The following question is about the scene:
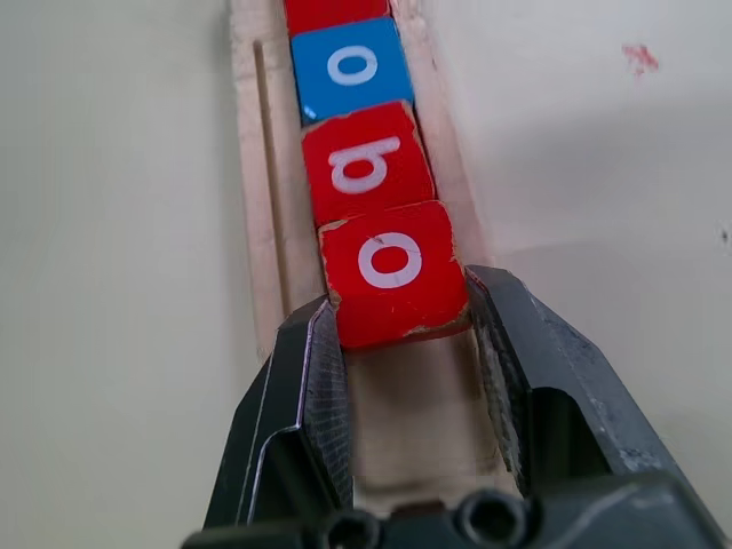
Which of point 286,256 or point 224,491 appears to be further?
point 286,256

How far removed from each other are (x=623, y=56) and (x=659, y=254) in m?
0.063

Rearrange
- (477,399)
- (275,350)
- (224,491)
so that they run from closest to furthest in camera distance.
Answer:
(224,491)
(275,350)
(477,399)

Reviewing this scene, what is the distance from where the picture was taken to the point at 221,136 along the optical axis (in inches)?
5.19

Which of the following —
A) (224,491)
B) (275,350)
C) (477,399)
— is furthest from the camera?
(477,399)

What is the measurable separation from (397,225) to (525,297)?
3.2 cm

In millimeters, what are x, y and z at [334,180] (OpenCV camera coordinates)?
(-7, -23, 113)

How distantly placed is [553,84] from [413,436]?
10.7cm

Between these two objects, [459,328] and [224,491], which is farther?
[459,328]

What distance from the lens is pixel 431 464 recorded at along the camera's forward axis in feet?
0.330

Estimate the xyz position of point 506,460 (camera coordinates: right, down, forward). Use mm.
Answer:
(26, 33, 80)

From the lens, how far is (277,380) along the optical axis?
71 millimetres

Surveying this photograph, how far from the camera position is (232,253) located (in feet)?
0.396

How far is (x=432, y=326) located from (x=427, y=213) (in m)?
0.025

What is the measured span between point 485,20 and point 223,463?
5.62 inches

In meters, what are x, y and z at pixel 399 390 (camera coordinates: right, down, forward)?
(0.009, 0.027, 0.107)

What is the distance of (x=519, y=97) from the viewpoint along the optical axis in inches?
5.13

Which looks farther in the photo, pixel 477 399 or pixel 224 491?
pixel 477 399

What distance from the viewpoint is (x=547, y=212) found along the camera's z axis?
0.392 ft

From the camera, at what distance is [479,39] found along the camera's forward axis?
0.137m

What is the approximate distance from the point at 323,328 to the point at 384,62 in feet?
0.257

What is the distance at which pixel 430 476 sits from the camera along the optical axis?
0.327 ft

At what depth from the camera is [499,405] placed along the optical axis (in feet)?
0.248
